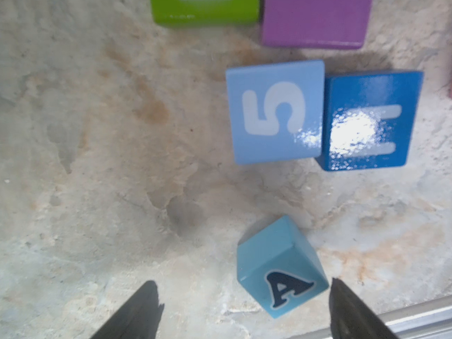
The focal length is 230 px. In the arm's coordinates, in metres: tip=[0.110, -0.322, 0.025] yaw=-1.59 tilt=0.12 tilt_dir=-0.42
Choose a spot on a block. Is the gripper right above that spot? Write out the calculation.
Block: at (279, 269)
Spot straight below the gripper: (245, 287)
Gap right in the picture ≈ 0.013 m
Gap up in the picture ≈ 0.009 m
Picture right, in the arm's axes = (cos(yaw), sin(yaw)) = (cos(-1.59), sin(-1.59)) = (-0.019, -1.000)
Picture up, in the arm's axes = (-sin(yaw), cos(yaw)) = (1.000, -0.019)
Move = gap right × picture right + gap up × picture up = 0.013 × (-0.019, -1.000) + 0.009 × (1.000, -0.019) = (0.009, -0.013) m
Target = tip + move = (0.110, -0.322) + (0.009, -0.013) = (0.119, -0.335) m
Length of the move = √(0.009² + (-0.013)²) = 0.016 m
Lined up (within 0.02 m)? 0.016 < 0.02, so yes
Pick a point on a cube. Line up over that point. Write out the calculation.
Cube: at (370, 100)
Spot straight below the gripper: (245, 287)
Gap right in the picture ≈ 0.038 m
Gap up in the picture ≈ 0.070 m
Picture right, in the arm's axes = (cos(yaw), sin(yaw)) = (cos(-1.59), sin(-1.59)) = (-0.019, -1.000)
Picture up, in the arm's axes = (-sin(yaw), cos(yaw)) = (1.000, -0.019)
Move = gap right × picture right + gap up × picture up = 0.038 × (-0.019, -1.000) + 0.070 × (1.000, -0.019) = (0.069, -0.039) m
Target = tip + move = (0.110, -0.322) + (0.069, -0.039) = (0.179, -0.361) m
Length of the move = √(0.069² + (-0.039)²) = 0.079 m
Lined up already (within 0.02 m)? 0.079 ≥ 0.02, so no
